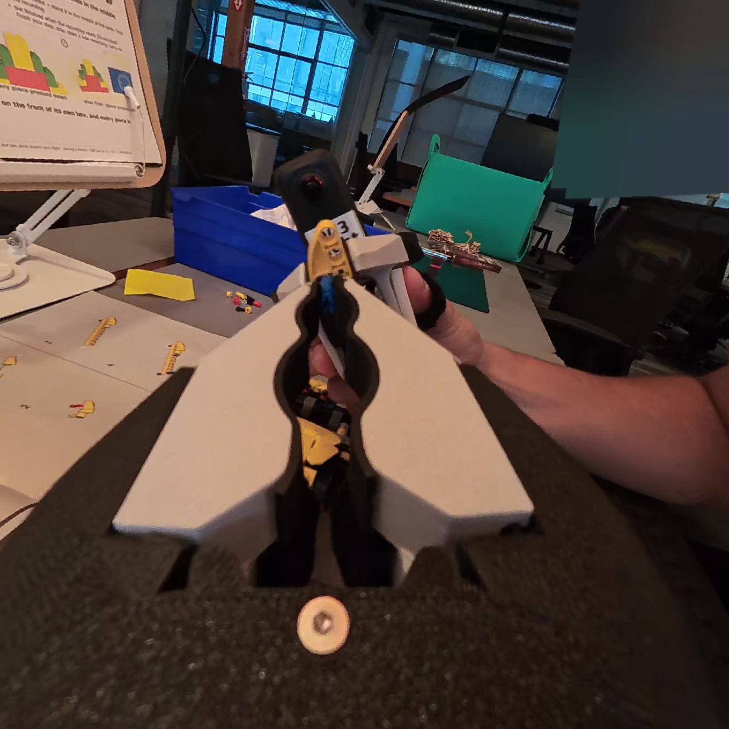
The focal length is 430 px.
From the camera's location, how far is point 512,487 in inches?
2.91

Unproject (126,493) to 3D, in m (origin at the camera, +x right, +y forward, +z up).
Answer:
(-0.038, 0.068, -0.020)

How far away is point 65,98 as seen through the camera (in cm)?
34.9

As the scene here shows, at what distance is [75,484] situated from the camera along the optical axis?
0.068 metres

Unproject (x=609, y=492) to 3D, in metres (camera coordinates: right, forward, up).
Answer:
(0.193, 0.372, -0.099)

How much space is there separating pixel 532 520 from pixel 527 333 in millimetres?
758

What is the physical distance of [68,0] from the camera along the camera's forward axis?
34.8cm

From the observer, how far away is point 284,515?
0.074m

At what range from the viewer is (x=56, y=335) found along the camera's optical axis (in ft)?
1.184

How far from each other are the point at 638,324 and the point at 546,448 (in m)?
1.235

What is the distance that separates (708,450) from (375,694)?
402 millimetres

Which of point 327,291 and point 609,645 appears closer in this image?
point 609,645

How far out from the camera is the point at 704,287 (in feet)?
10.434

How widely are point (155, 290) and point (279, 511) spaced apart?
0.496m

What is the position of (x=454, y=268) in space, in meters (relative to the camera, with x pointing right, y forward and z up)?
(0.229, 1.123, 0.253)

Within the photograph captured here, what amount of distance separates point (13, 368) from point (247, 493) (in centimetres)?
33.9

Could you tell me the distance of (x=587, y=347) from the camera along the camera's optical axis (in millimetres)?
1100

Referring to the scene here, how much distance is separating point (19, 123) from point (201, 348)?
0.774 ft

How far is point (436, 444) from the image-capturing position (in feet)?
0.262
